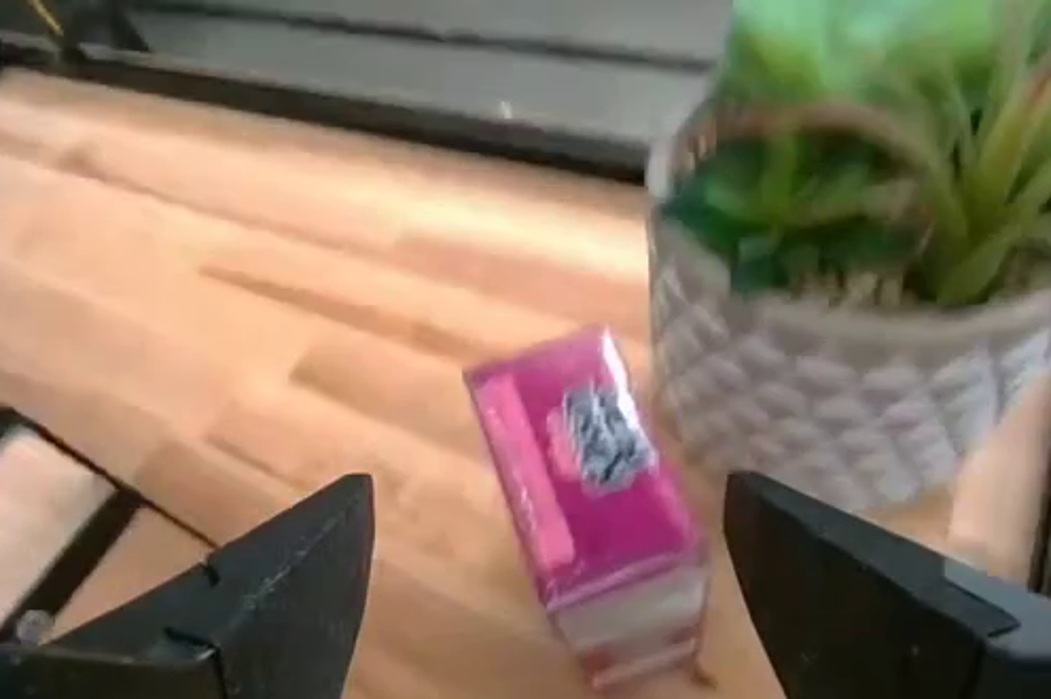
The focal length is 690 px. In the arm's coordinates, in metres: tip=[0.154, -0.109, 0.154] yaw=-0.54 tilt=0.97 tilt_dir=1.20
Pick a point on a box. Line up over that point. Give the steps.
Box: pixel (590, 498)
Spot straight below the gripper: (591, 603)
Error right in the picture ≈ 0.002 m
Error up in the picture ≈ 0.021 m
Picture right, in the arm's axes = (cos(yaw), sin(yaw)) = (cos(-0.54), sin(-0.54)) = (0.858, -0.514)
Picture up, in the arm's axes = (-sin(yaw), cos(yaw)) = (0.514, 0.858)
Move = error right × picture right + error up × picture up = 0.002 × (0.858, -0.514) + 0.021 × (0.514, 0.858) = (0.013, 0.017) m
New position = tip + move = (0.154, -0.109) + (0.013, 0.017) = (0.167, -0.092) m
Distance to move = √(0.013² + 0.017²) = 0.021 m
Lined up before the move (within 0.02 m)? 0.021 ≥ 0.02, so no
